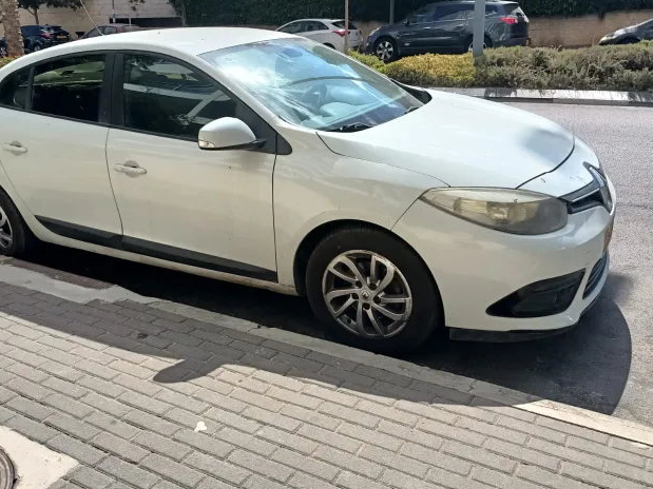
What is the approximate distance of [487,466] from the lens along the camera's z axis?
274 centimetres

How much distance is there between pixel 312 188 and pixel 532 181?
1078 millimetres

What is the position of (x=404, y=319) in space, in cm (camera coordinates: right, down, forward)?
(39, 38, 357)

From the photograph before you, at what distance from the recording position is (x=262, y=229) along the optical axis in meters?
3.83

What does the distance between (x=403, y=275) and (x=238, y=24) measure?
2904 cm

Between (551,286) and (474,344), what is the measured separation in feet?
2.29

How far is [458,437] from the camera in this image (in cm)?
291

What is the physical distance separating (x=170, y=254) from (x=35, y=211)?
1262 millimetres

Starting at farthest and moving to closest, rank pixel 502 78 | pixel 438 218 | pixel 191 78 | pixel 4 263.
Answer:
pixel 502 78 > pixel 4 263 > pixel 191 78 > pixel 438 218

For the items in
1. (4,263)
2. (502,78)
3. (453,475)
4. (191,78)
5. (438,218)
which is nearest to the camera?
(453,475)

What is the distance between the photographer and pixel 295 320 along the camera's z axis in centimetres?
429

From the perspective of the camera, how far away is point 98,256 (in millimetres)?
5438

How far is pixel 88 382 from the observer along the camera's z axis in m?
3.36

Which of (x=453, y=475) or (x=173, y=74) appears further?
(x=173, y=74)

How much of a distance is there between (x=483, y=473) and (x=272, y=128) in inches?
79.2

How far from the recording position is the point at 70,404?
3.17 metres

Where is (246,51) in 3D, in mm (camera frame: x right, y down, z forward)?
(-502, -1212, 4316)

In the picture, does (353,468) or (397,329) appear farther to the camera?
(397,329)

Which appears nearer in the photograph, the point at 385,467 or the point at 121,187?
the point at 385,467

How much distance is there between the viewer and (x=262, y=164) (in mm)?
3732

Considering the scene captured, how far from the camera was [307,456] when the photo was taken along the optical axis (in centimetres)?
278

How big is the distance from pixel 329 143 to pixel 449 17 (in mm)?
18762

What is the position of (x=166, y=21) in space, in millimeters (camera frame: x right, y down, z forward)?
(-8094, -11268, 34575)
